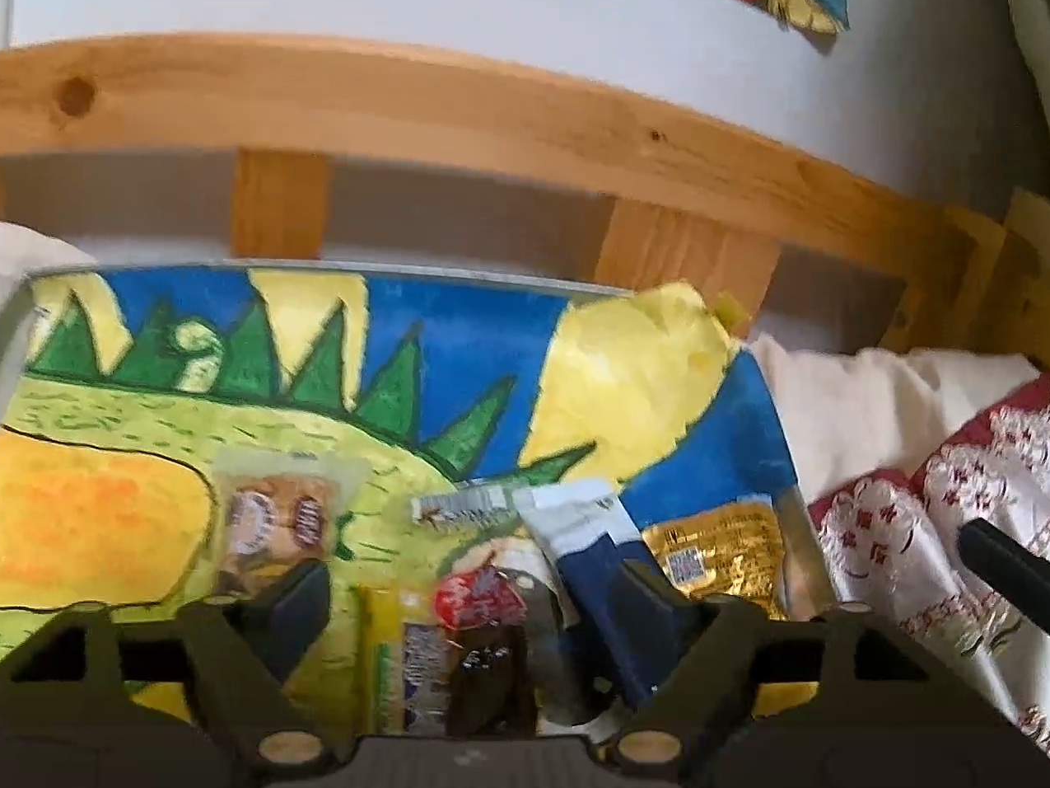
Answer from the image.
> Which direction, right or left in the image, do you nudge the biscuit packet at pixel (286, 503) to move it farther from the gold packet at pixel (730, 547)?
Left
> Which side of the gold packet at pixel (730, 547), left or right as the camera sees it, would you poke so that it slides farther from the biscuit packet at pixel (286, 503)?
Left
